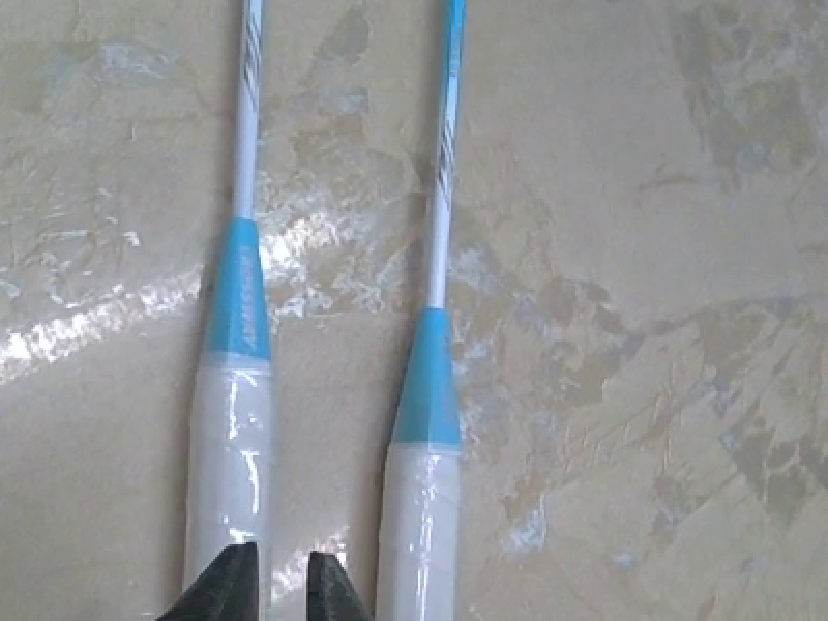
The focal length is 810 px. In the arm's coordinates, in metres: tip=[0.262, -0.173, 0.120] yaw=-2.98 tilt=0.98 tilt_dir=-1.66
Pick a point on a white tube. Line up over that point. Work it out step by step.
White tube: pixel (421, 497)
Spot straight below the gripper: (171, 544)
Offset right in the image ≈ 0.076 m
Offset up in the image ≈ 0.015 m
Image right, in the arm's axes = (cos(yaw), sin(yaw)) = (cos(-2.98), sin(-2.98)) = (-0.987, -0.161)
Image up, in the arm's axes = (-sin(yaw), cos(yaw)) = (0.161, -0.987)
Move = offset right × image right + offset up × image up = 0.076 × (-0.987, -0.161) + 0.015 × (0.161, -0.987) = (-0.073, -0.027) m
Target = tip + move = (0.262, -0.173) + (-0.073, -0.027) = (0.189, -0.200) m
Distance to move = √((-0.073)² + (-0.027)²) = 0.078 m
Already lined up (within 0.02 m)? 0.078 ≥ 0.02, so no
